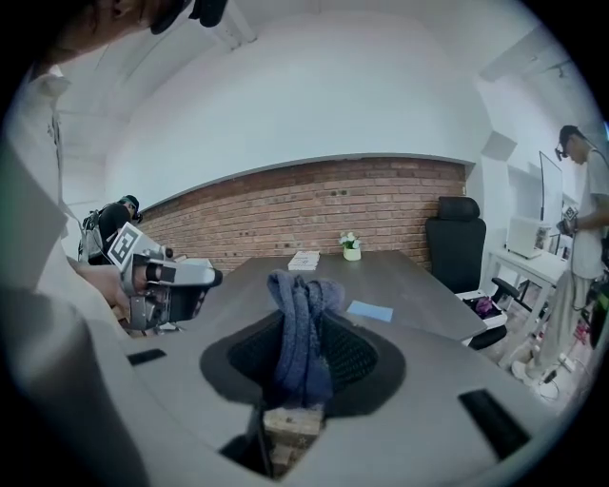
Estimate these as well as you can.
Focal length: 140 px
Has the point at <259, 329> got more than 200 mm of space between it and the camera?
no
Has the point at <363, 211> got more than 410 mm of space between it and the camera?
yes
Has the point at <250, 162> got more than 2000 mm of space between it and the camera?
no
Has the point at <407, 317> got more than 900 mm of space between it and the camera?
no
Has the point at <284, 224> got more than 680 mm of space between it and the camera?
yes
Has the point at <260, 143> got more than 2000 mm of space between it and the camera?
no
